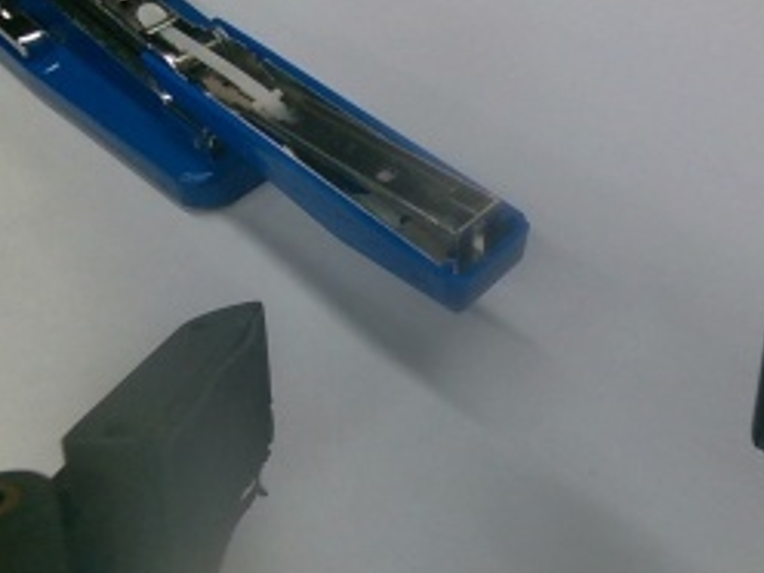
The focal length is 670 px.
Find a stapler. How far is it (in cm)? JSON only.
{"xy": [223, 121], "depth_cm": 16.6}
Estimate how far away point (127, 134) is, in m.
0.189
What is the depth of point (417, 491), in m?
0.143
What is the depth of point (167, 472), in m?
0.065
